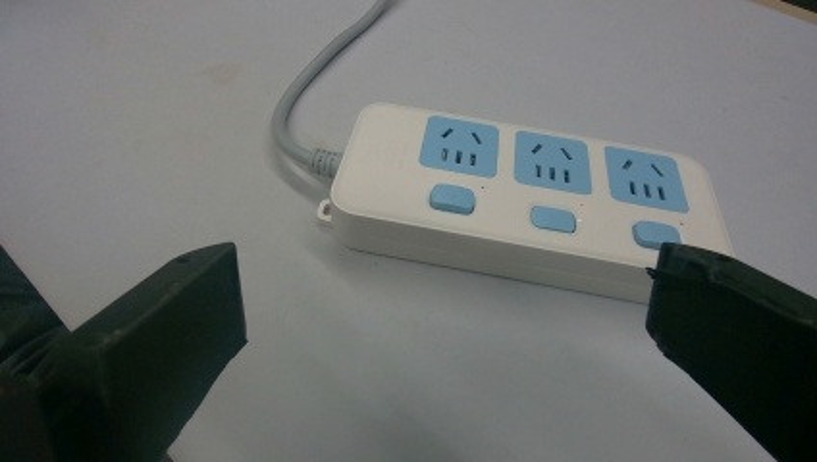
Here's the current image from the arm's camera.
Question: What length does the power strip have? Roughly is fine. Reply in plain English.
Answer: Physically, the power strip is about 7 in in length.

